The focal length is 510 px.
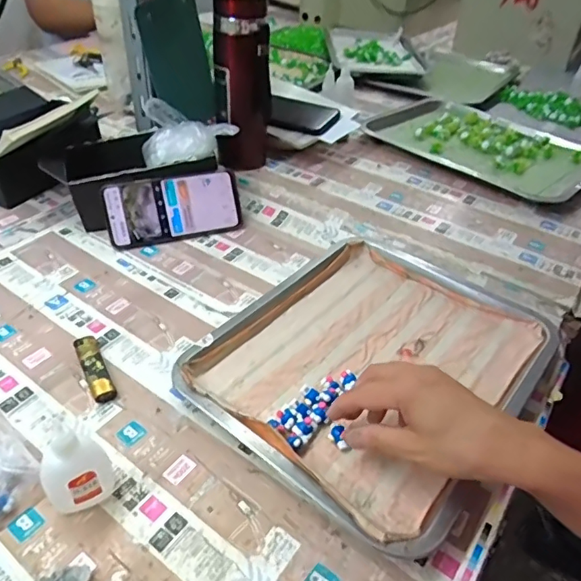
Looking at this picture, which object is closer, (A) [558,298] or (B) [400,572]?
(B) [400,572]

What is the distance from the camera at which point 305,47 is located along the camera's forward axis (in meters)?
1.09

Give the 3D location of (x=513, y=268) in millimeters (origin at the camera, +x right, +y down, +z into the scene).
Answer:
(249, -25, 567)

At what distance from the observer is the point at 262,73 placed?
0.65 meters

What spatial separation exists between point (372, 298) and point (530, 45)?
0.74 meters

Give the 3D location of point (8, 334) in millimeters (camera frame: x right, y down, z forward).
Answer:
(-277, 44, 497)

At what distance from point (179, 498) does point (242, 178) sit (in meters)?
0.45

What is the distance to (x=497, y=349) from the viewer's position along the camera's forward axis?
50.6 cm

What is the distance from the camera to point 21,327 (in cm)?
50.6

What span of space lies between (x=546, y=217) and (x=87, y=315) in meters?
0.56

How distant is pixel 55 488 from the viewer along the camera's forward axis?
353 millimetres

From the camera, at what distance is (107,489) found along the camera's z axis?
37.6 cm

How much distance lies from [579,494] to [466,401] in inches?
3.40

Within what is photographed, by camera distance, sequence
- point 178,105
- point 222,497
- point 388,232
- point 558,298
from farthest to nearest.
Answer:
point 178,105 → point 388,232 → point 558,298 → point 222,497

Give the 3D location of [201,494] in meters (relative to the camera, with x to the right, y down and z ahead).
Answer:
(-0.067, 0.154, 0.383)

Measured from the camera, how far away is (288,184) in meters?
0.69

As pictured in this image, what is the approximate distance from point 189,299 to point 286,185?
0.23 meters

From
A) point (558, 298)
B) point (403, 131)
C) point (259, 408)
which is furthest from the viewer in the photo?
point (403, 131)

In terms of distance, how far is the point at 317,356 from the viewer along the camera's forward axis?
495mm

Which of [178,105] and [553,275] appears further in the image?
[178,105]

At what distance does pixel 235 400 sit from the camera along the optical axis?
17.56 inches

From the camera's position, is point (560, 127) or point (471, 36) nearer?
point (560, 127)

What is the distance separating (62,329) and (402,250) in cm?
38.0
